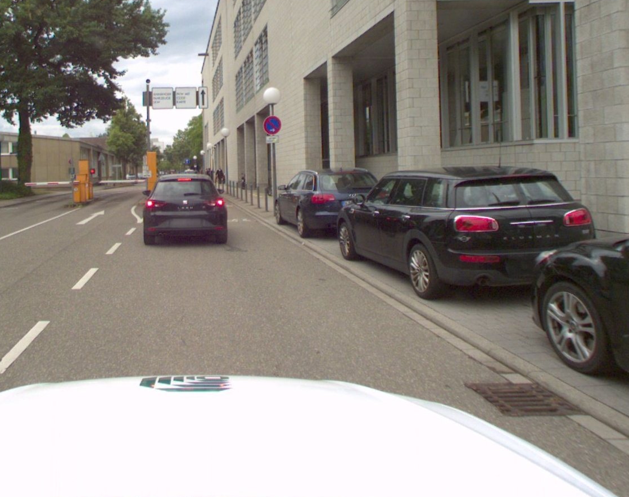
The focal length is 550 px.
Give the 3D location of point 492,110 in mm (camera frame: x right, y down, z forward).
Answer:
(4266, -3466, 14836)

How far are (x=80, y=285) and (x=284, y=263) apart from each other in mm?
3450

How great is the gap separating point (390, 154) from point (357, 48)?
5025 millimetres

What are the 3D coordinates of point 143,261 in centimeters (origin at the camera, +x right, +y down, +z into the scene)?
(-292, 25, 903)

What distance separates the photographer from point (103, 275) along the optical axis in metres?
7.75

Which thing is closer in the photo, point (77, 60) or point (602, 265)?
point (602, 265)

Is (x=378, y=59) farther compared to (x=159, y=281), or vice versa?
(x=378, y=59)

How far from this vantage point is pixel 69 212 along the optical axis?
19701 millimetres

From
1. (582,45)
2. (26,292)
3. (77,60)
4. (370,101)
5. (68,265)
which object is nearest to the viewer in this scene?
(26,292)

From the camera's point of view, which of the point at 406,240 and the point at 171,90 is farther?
the point at 171,90

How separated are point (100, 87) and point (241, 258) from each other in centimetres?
3078

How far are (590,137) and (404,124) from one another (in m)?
5.27

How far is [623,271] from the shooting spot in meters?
4.17

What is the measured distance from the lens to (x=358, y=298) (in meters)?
6.90

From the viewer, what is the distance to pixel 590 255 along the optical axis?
4384 millimetres

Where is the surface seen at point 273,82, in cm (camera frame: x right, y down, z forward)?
(-206, -805, 2652)

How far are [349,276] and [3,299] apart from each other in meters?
4.69

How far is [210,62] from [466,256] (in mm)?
69382

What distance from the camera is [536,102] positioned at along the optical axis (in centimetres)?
1330

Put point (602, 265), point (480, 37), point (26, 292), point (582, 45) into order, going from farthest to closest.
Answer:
point (480, 37)
point (582, 45)
point (26, 292)
point (602, 265)

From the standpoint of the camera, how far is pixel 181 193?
10.1 m

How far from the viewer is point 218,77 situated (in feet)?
188

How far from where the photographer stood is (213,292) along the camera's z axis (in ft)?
22.8
